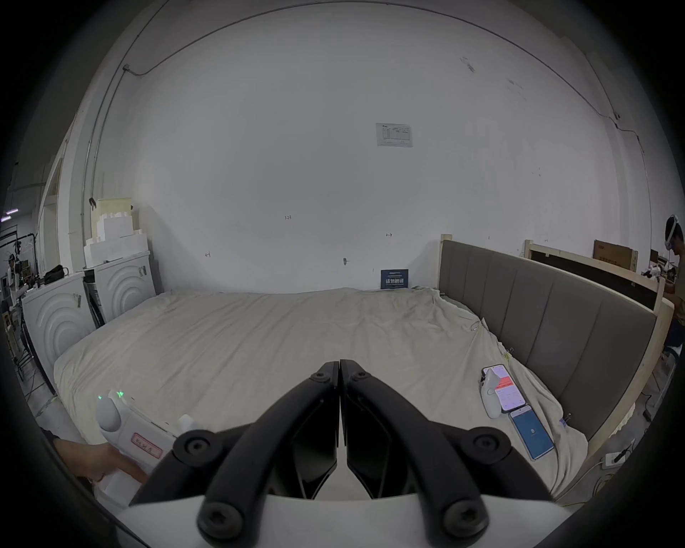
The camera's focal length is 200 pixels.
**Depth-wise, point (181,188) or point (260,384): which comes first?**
I'd say point (260,384).

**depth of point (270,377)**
About 19.8 inches from the camera.

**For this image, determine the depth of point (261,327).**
Approximately 30.6 inches.

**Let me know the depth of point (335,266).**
Somewhere near 49.1 inches.

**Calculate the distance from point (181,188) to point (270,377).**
roughly 60.1 inches

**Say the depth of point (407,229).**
46.4 inches or so.

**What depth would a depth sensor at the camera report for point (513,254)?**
Point (513,254) sits about 46.5 inches away.

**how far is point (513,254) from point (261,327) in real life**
67.9 inches or so.

